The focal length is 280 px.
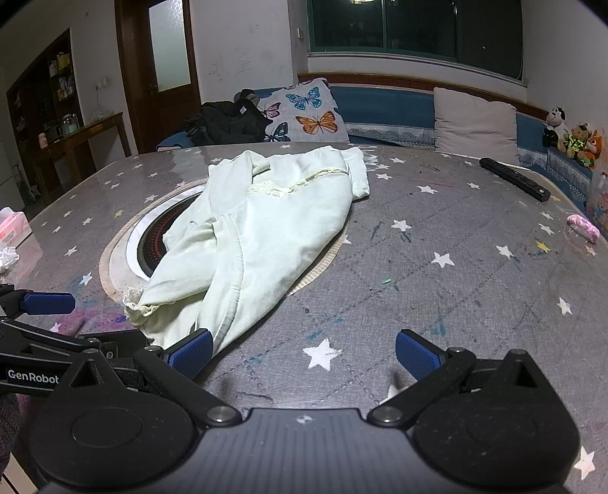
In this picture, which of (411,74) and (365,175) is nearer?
(365,175)

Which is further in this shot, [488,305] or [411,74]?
[411,74]

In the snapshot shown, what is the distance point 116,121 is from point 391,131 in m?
2.51

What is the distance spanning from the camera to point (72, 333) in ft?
0.66

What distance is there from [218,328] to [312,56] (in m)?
2.62

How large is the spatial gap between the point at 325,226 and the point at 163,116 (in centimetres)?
283.0

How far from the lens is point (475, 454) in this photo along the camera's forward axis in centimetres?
3.8

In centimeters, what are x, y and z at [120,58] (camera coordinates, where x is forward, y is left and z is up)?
(169.4, 172.9, 193.4)

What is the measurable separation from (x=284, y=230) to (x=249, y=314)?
10.1 cm

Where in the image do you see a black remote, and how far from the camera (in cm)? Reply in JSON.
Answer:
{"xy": [515, 179], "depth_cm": 40.1}

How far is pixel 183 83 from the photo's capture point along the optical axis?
2.10 metres

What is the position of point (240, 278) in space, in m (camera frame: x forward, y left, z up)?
(0.224, 0.051, -0.012)

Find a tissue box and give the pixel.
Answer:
[13, 230]

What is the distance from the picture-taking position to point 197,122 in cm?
145.5

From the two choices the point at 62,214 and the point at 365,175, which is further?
the point at 62,214

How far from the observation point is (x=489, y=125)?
52.23 inches

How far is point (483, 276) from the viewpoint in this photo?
233mm

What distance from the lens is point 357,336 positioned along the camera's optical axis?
0.20m

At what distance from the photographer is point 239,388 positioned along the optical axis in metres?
0.17
